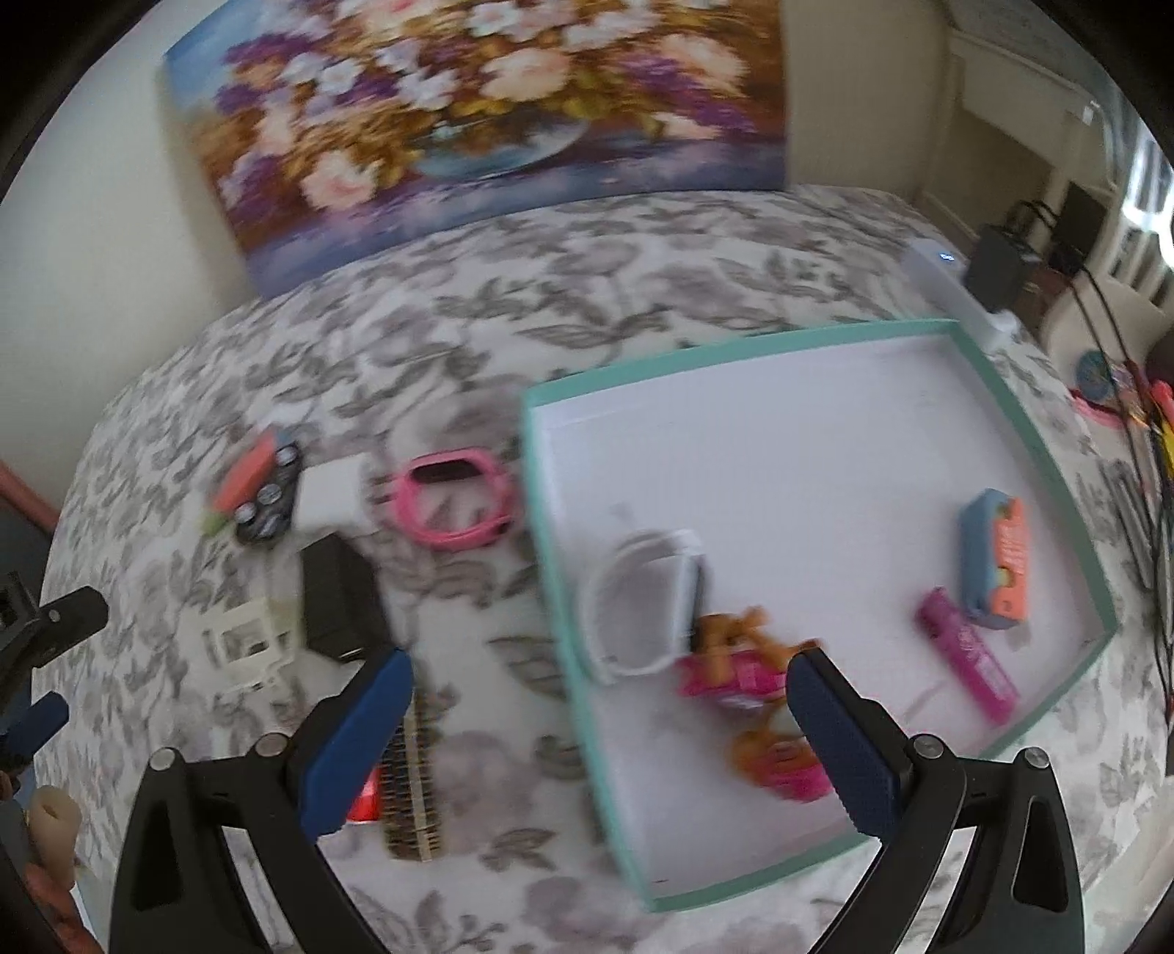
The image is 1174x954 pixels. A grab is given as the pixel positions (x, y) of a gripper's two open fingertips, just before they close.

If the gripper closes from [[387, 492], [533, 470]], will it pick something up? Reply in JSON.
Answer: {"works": false, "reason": "blocked"}

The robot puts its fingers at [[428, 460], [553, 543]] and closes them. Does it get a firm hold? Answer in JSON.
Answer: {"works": false, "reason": "blocked"}

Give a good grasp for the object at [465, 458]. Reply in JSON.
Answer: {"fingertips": [[408, 558], [496, 447]]}

